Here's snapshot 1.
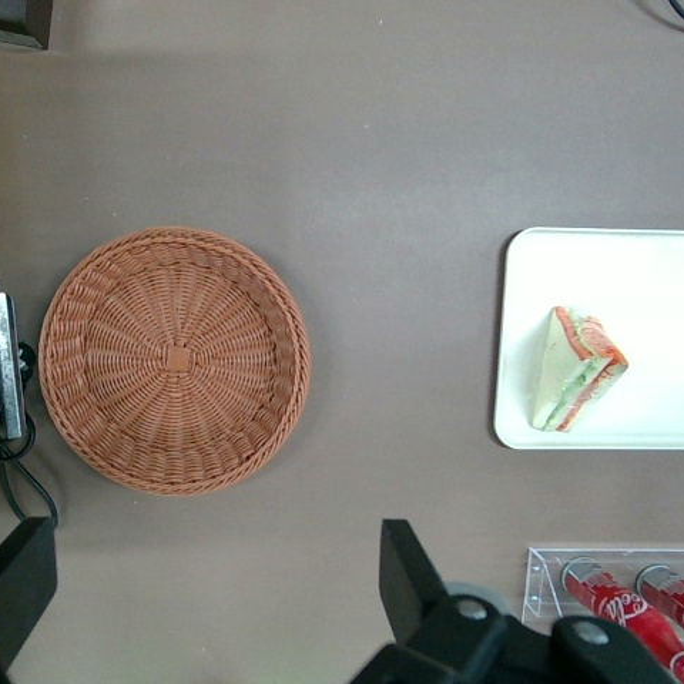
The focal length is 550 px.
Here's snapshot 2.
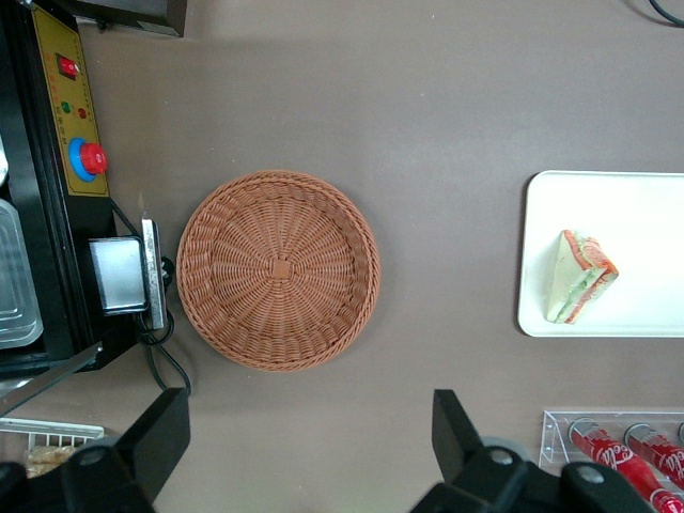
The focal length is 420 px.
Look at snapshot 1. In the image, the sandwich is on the right.
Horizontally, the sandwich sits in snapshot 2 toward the right.
